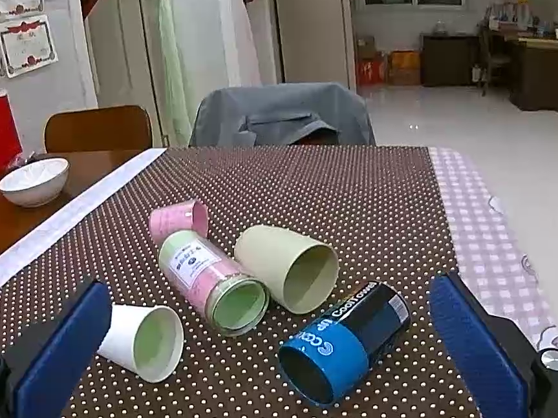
To tow the small pink cup at pixel x=183, y=215 over to the pale green cup at pixel x=309, y=265, which way should the robot drag it, right or left?
(A) left
(B) right

B

Could the gripper sweep through the whole right half of the photo and hit the white paper cup at pixel x=144, y=340?
(A) yes
(B) no

B

With depth measured from the camera, does `depth(the white paper cup at pixel x=144, y=340) > depth(the small pink cup at pixel x=183, y=215)` hold?
(A) no
(B) yes

A

In a camera coordinate system whose z axis points into the scene, would the small pink cup at pixel x=183, y=215 sit at a higher z than the white paper cup at pixel x=144, y=340?
(A) yes
(B) no

A

